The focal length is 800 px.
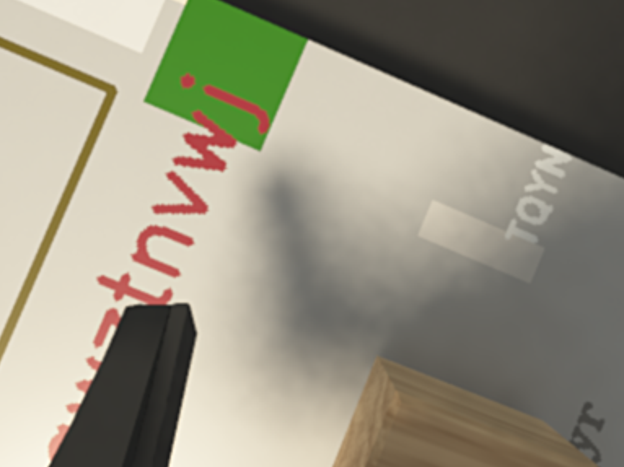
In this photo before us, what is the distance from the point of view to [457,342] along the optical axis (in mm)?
150

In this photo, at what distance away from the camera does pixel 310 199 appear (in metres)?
0.15

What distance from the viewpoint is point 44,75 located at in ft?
0.49

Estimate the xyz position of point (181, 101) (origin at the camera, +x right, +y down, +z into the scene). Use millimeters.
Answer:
(-24, -24, 150)

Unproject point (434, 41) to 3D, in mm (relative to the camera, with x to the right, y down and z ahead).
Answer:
(25, -40, 164)

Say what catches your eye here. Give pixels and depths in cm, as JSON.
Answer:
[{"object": "block", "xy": [450, 458], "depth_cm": 11.6}]

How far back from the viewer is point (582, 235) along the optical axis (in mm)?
150

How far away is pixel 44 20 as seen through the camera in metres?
0.15

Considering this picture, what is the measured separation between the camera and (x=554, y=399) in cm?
15.1

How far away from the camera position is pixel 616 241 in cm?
15.1

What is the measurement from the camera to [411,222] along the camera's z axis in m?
0.15
